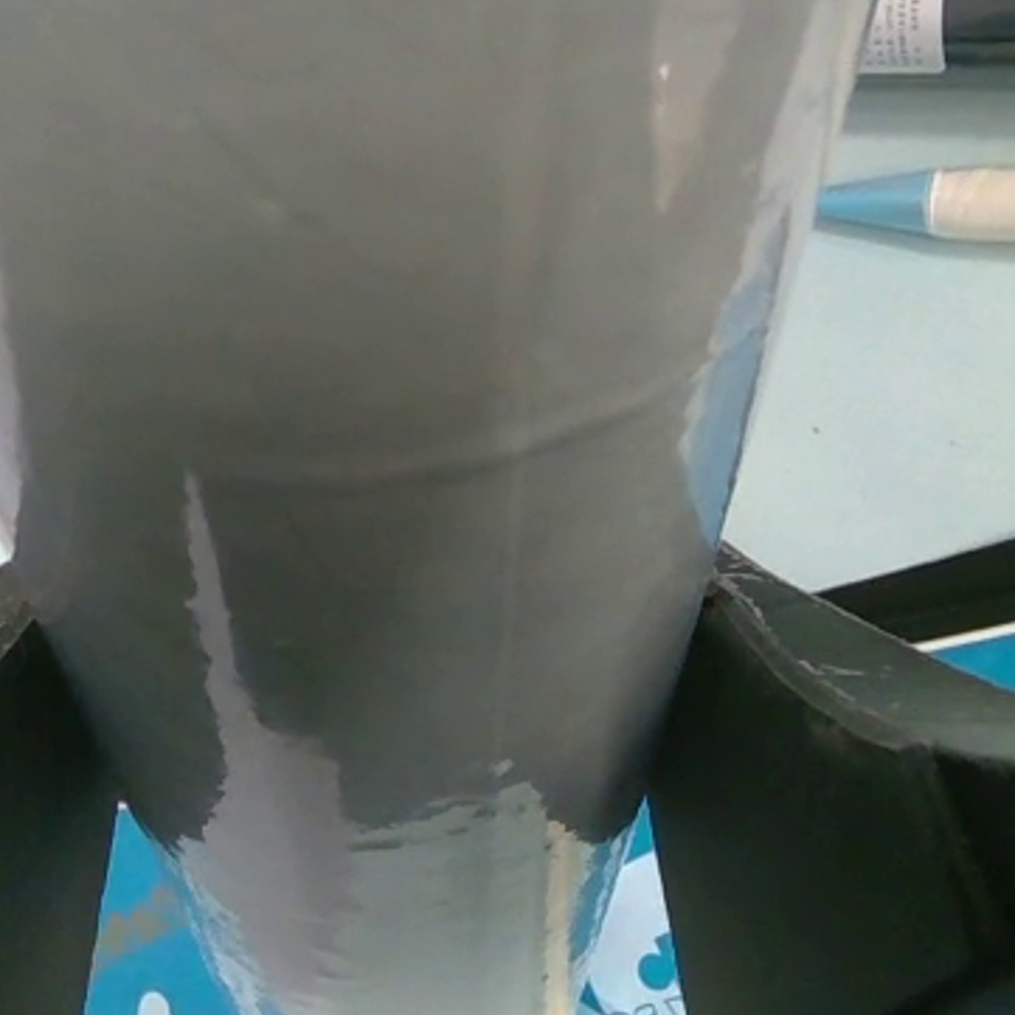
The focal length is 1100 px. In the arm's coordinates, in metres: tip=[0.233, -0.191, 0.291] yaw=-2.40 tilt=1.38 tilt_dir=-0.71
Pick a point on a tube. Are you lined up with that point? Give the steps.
Tube: pixel (321, 91)
Spot straight below the gripper: (876, 748)
Error right in the picture ≈ 0.054 m, after correcting for the viewing angle (in raw pixels, the point is left of the landing spot)
Error up in the picture ≈ -0.015 m, after correcting for the viewing angle (in raw pixels, the point is above the landing spot)
Picture right, in the arm's axes = (cos(yaw), sin(yaw)) = (cos(-2.40), sin(-2.40)) = (-0.737, -0.675)
Picture up, in the arm's axes = (-sin(yaw), cos(yaw)) = (0.675, -0.737)
Move = error right × picture right + error up × picture up = 0.054 × (-0.737, -0.675) + (-0.015) × (0.675, -0.737) = (-0.050, -0.025) m
Goal = tip + move = (0.233, -0.191) + (-0.050, -0.025) = (0.183, -0.216) m
Length of the move = √((-0.050)² + (-0.025)²) = 0.056 m
Lined up (within 0.02 m)? 0.056 ≥ 0.02, so no
